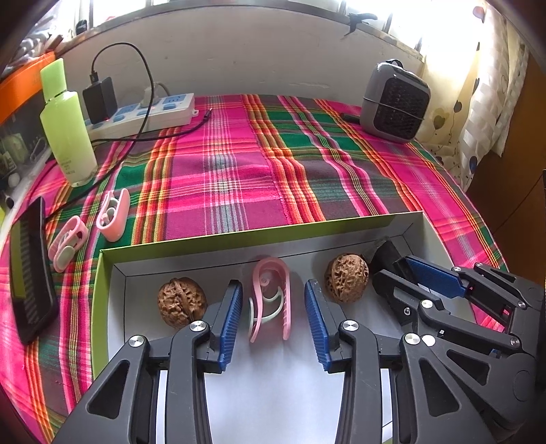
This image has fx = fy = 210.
**What's the depth of the pink clip at (272, 297) in this frame?
[1] 11.7 centimetres
[2] 25.0 centimetres
[3] 5.4 centimetres
[4] 2.5 centimetres**
1

**Which is nearer in depth, the spot at (245, 79) or the box at (239, 239)?
[1] the box at (239, 239)
[2] the spot at (245, 79)**
1

**the depth at the spot at (215, 210)?
[1] 16.4 centimetres
[2] 10.2 centimetres
[3] 26.3 centimetres**
1

**Can you tell how far the spot at (207, 73) is from the camera?
[1] 70.7 centimetres
[2] 33.2 centimetres**
2

